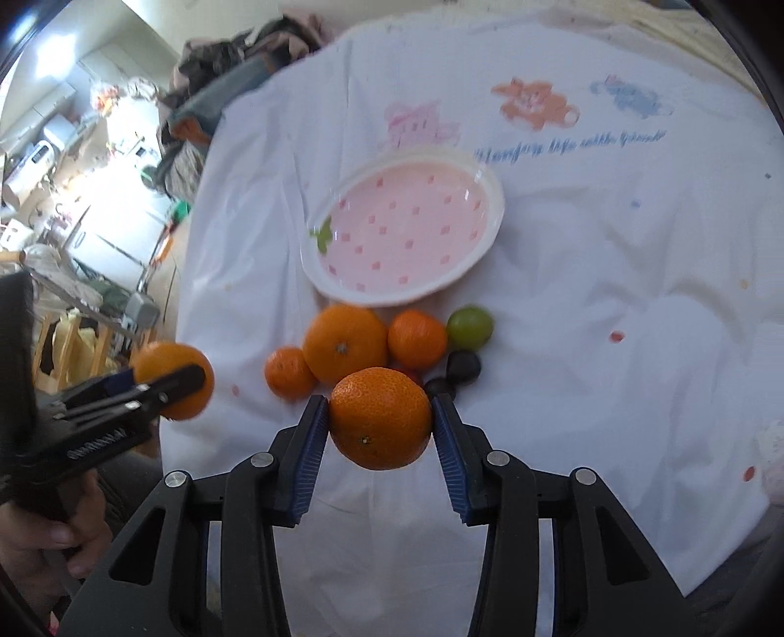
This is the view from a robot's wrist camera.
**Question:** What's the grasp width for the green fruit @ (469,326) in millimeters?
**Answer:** About 33 mm, judging by the image.

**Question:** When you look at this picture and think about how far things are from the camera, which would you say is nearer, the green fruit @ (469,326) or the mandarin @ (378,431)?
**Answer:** The closer one is the mandarin.

